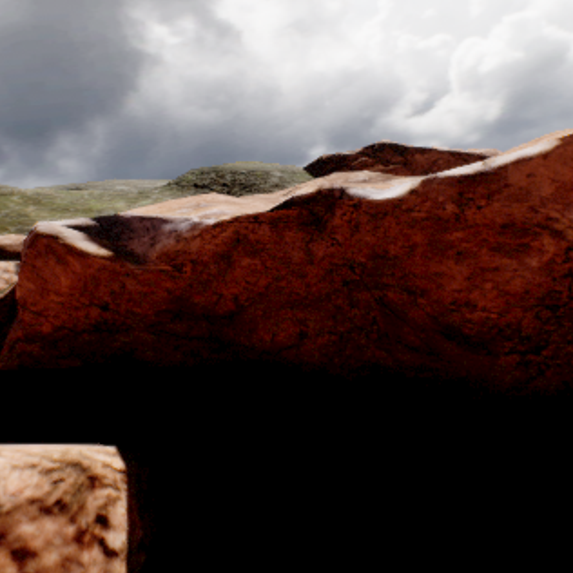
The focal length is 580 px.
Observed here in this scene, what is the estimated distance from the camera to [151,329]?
2103 centimetres

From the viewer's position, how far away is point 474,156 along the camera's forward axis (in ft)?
202

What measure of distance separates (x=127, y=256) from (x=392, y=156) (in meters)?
48.6

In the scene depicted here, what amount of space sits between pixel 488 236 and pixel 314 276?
5376 mm

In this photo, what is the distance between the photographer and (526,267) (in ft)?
51.0

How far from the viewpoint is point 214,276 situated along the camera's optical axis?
1878 cm

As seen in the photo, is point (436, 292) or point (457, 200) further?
point (436, 292)

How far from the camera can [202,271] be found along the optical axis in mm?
18736

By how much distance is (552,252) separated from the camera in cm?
1538

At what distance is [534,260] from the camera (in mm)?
15412

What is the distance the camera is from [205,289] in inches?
751

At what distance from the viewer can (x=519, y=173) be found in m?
14.7

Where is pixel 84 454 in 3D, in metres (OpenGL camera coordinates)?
(-4.59, -3.67, -13.74)

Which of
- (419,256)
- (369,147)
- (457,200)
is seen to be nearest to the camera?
(457,200)

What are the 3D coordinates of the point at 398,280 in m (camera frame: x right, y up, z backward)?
(3.24, 0.30, -17.27)

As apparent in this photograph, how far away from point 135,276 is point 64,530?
28.4 ft

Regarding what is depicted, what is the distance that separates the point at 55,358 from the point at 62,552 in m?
11.3

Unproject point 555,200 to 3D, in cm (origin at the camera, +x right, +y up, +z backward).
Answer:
(686, 228, -1491)

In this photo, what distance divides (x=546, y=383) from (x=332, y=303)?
6.57 metres

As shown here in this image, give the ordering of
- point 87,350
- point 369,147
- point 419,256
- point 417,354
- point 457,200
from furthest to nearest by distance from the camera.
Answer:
point 369,147 > point 87,350 > point 417,354 > point 419,256 > point 457,200

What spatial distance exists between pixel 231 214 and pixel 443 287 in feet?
23.8

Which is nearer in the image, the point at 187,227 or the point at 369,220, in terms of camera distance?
the point at 369,220

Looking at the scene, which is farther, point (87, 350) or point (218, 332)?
point (87, 350)
